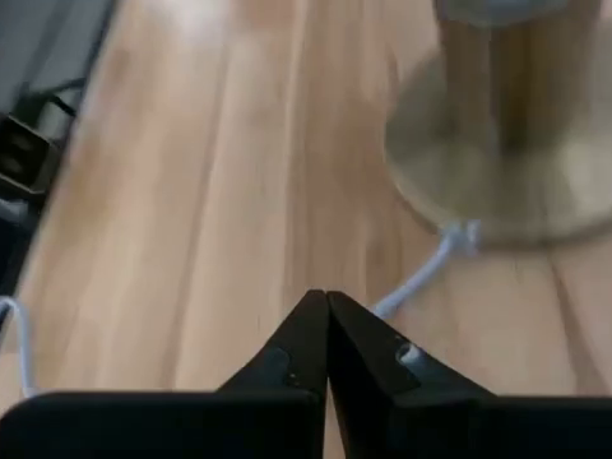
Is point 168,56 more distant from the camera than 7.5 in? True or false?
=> true
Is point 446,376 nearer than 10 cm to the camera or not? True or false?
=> true
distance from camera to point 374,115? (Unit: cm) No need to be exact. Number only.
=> 20
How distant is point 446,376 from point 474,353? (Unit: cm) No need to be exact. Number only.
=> 8
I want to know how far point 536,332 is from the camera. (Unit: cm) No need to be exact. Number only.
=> 13
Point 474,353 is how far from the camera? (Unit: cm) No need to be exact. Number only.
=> 14
